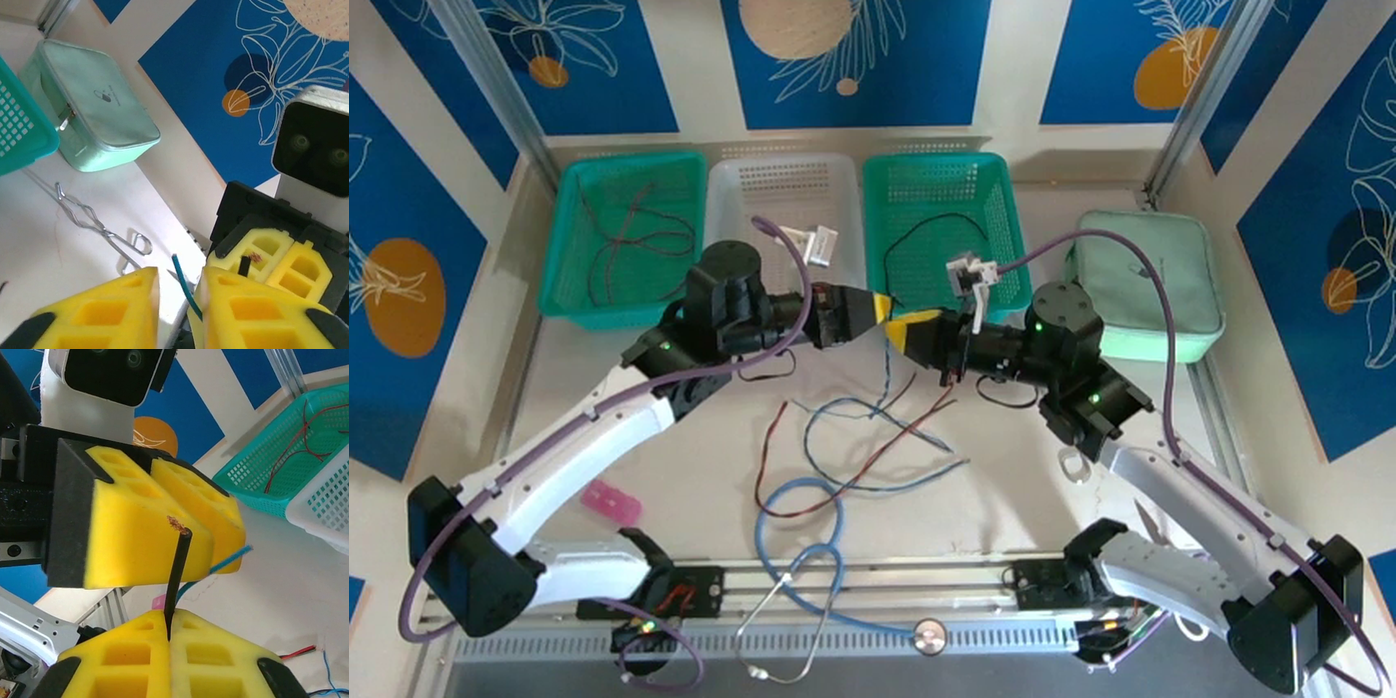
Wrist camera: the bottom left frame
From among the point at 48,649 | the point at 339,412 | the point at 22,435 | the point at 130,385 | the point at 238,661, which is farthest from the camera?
the point at 339,412

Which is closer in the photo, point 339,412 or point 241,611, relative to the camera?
point 241,611

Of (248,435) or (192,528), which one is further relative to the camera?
(248,435)

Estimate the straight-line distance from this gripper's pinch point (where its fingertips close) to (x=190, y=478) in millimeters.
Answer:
68

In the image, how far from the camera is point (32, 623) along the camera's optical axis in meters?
0.417

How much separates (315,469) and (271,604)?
0.757ft

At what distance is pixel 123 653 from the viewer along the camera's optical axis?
71mm

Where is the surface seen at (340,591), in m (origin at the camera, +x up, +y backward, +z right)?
(-0.097, -0.413, 0.237)

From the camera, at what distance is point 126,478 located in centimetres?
9.6

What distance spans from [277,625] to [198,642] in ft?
1.346

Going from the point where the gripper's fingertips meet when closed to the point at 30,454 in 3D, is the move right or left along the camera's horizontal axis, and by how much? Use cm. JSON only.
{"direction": "left", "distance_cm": 5.8}

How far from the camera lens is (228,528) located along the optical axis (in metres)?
0.100

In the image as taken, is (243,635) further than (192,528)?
Yes

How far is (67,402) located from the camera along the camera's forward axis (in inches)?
5.13

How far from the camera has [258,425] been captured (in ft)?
2.619

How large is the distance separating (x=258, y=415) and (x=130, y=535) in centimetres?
80.6

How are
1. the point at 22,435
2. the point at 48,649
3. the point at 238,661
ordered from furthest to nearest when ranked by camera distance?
the point at 48,649 > the point at 22,435 > the point at 238,661

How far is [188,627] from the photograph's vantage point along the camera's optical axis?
0.266 ft

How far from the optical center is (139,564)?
8.3 centimetres

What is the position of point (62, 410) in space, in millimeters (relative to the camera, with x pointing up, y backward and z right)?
(53, -131, -52)

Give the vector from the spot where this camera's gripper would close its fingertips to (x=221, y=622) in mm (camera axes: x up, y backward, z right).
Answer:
(-140, -407, 84)

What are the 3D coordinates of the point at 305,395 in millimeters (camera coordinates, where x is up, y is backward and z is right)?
(314, -707, 320)

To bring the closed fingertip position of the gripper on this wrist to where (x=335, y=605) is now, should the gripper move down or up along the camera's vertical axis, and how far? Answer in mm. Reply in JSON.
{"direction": "down", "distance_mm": 81}

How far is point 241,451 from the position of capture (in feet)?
2.270

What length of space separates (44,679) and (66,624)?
437 mm

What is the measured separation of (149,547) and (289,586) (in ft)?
1.463
